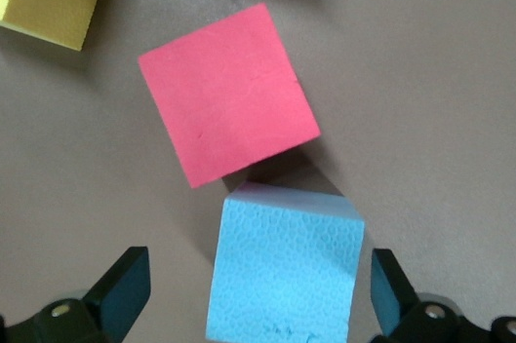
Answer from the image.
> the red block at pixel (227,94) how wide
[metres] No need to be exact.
0.06 m
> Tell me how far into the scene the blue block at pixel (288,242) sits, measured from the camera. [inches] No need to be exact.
6 in
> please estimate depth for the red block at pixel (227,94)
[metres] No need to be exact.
0.16 m
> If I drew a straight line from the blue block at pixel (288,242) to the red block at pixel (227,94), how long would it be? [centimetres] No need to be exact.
7 cm
